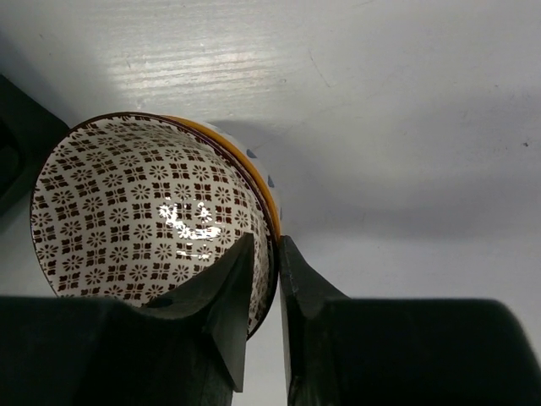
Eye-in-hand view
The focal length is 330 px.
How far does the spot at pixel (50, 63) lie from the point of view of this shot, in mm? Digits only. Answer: 199
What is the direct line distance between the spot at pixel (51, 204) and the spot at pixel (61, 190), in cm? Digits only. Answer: 0.7
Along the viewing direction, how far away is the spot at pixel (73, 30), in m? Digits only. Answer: 0.191
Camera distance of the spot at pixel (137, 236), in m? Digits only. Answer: 0.180
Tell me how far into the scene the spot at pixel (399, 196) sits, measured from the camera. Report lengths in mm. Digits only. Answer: 187
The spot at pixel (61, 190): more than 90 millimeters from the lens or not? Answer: yep
